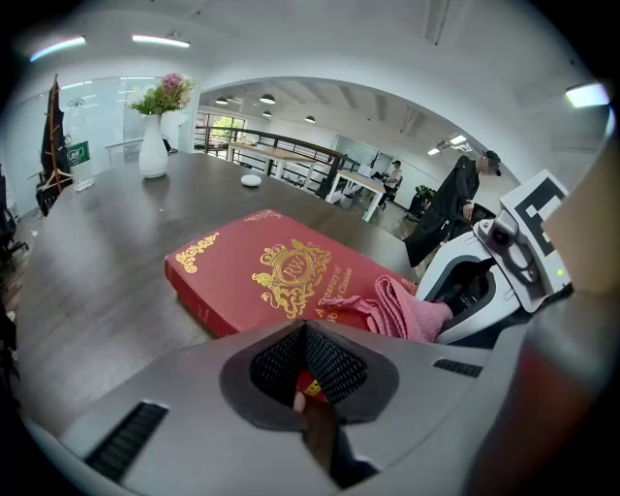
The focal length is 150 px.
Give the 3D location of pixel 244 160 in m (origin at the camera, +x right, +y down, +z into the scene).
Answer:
(-1.444, -2.008, 2.934)

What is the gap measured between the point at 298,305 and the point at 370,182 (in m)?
2.864

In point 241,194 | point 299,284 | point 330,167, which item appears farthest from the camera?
point 330,167

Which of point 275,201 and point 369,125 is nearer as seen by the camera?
point 275,201

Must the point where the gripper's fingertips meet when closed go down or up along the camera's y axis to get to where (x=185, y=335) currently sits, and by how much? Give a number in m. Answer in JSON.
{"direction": "down", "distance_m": 0.031}

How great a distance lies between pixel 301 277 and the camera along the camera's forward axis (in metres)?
0.147

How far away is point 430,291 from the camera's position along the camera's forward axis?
11.9cm

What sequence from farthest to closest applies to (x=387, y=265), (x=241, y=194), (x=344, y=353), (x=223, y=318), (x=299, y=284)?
(x=241, y=194)
(x=387, y=265)
(x=299, y=284)
(x=223, y=318)
(x=344, y=353)

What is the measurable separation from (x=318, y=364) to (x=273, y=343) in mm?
38

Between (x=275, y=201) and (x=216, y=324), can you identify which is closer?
(x=216, y=324)

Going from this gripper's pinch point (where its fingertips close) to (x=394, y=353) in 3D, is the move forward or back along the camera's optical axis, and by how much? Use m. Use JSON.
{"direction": "back", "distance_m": 0.060}

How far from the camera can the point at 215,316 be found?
0.093m

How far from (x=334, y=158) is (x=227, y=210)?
7.672 ft

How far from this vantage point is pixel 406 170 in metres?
4.102

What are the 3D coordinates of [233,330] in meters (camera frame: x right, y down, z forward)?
(-0.052, 0.060, 0.089)

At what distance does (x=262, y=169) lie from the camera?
280.9 cm

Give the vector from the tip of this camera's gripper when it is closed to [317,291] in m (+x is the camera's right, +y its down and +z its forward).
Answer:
(0.002, -0.010, 0.030)

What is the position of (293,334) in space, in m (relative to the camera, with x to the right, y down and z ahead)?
(-0.010, 0.060, 0.091)

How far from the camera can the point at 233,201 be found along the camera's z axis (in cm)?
32.9

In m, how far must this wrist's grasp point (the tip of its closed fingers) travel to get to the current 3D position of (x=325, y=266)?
0.067

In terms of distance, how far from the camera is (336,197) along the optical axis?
300.6 cm

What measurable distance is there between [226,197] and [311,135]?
5392 millimetres

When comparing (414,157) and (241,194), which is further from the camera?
(414,157)

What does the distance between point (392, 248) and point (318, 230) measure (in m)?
0.231

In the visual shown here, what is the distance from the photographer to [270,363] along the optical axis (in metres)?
0.061

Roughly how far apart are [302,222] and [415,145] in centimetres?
593.1

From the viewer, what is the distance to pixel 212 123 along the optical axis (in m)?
3.266
